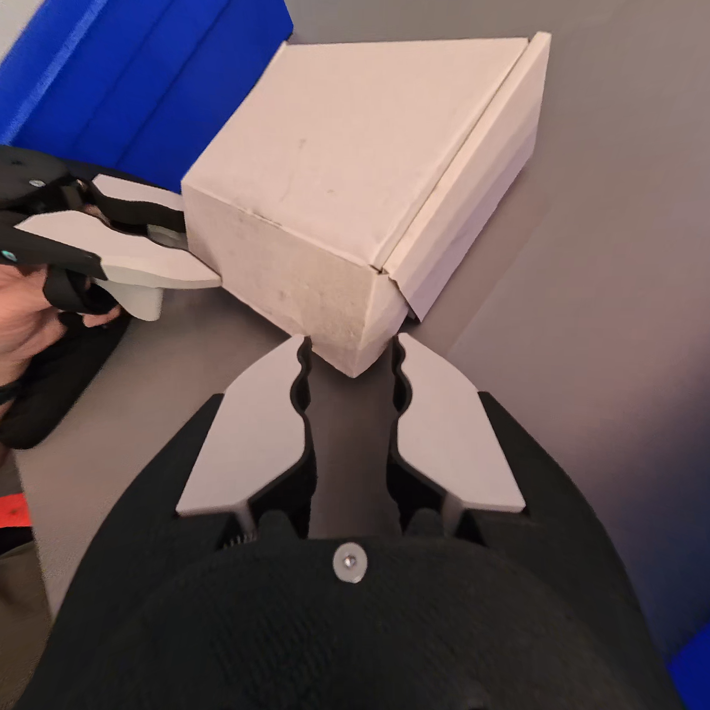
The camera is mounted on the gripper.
camera depth of pixel x=417, y=413 - 8.6 centimetres
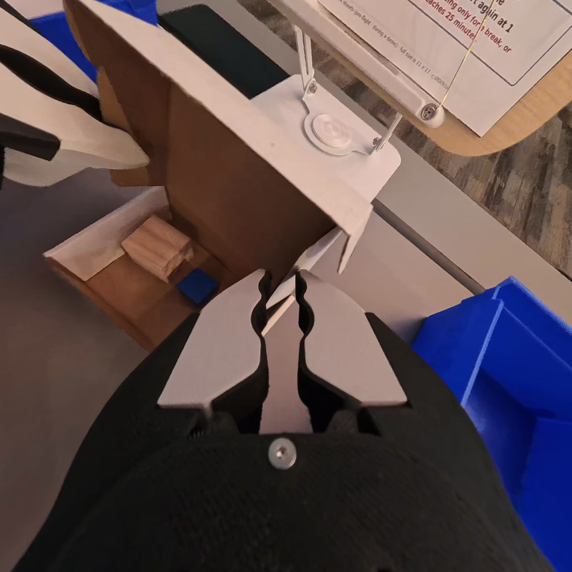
camera depth of pixel x=229, y=556 - 3.8 centimetres
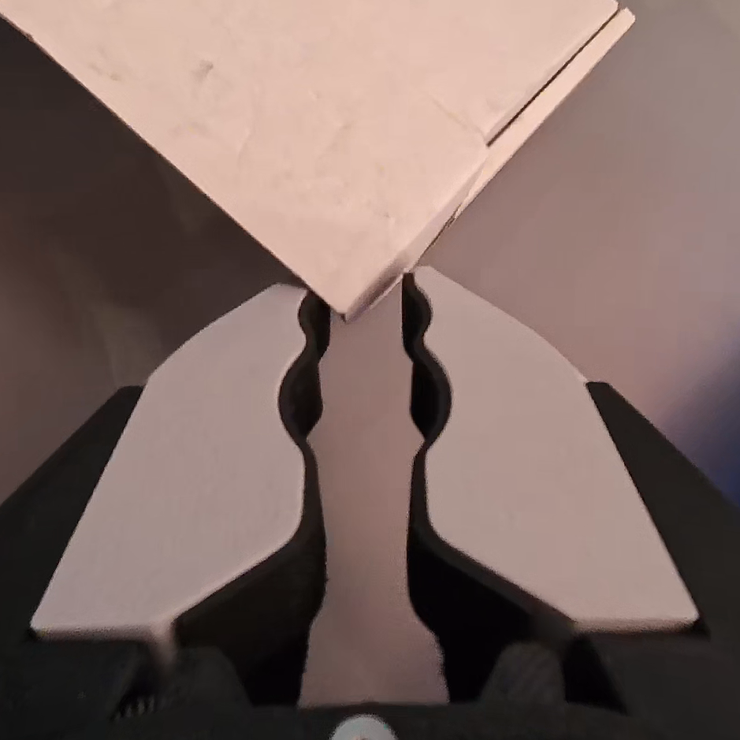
camera depth of pixel x=277, y=617 - 7.5 centimetres
